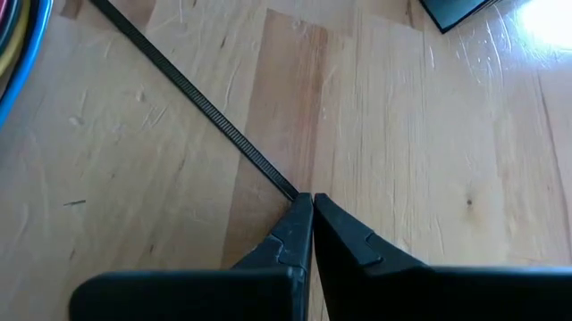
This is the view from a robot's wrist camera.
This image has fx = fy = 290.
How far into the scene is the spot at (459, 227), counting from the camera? Estimated at 12.1 cm.
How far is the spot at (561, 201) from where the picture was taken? That's 14.2 cm.
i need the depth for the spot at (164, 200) About 8.8 cm from the camera.
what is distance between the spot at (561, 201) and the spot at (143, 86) Close to 19.5 cm.
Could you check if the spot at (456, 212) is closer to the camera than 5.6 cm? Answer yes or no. No.
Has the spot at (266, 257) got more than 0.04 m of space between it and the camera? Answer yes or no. Yes.
